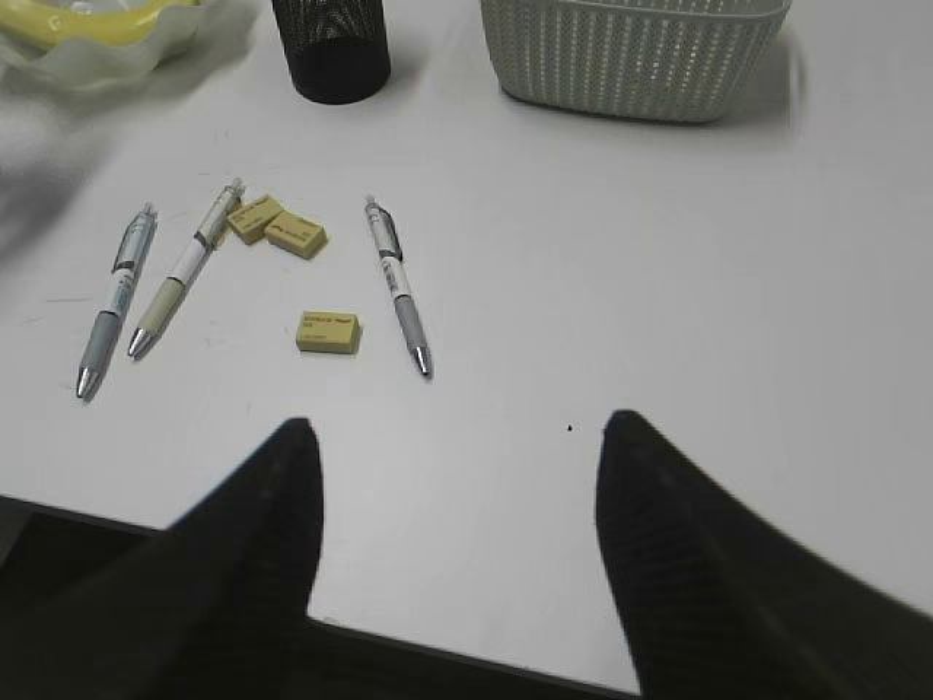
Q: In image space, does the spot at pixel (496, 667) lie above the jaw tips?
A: no
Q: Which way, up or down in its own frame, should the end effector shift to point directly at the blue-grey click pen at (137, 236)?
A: down
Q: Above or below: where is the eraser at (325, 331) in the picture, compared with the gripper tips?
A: above
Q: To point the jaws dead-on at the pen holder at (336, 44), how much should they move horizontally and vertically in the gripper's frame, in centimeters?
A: left by 8 centimeters and up by 4 centimeters
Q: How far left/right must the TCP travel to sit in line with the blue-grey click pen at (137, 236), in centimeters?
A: left by 19 centimeters
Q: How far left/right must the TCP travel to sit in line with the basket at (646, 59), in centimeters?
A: right by 12 centimeters
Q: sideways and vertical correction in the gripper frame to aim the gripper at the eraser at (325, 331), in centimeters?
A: left by 7 centimeters and down by 9 centimeters
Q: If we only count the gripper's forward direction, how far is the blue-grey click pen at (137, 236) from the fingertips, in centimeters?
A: roughly 32 centimeters
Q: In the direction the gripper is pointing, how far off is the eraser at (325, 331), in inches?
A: roughly 10 inches
